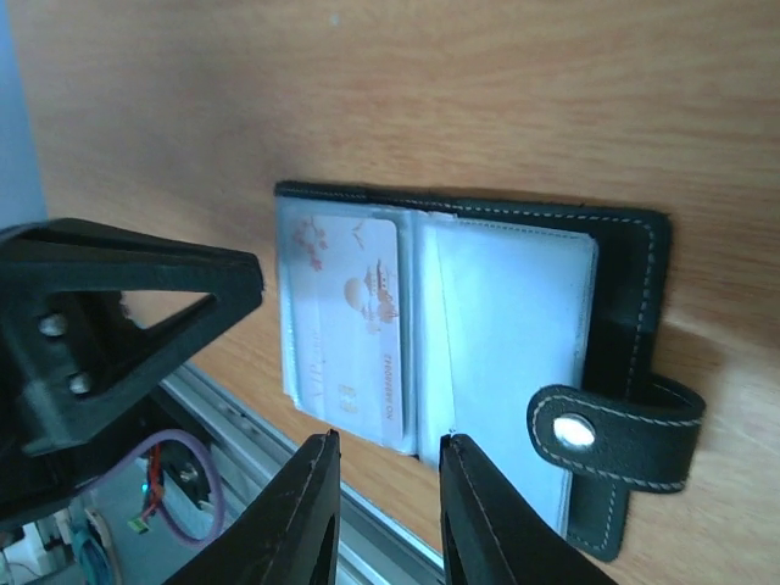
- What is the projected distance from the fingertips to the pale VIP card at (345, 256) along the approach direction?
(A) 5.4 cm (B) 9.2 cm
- (B)
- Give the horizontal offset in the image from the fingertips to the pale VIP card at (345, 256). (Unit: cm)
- left 1.6 cm
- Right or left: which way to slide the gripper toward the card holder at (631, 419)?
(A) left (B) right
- (B)
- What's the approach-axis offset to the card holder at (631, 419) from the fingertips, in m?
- 0.012 m
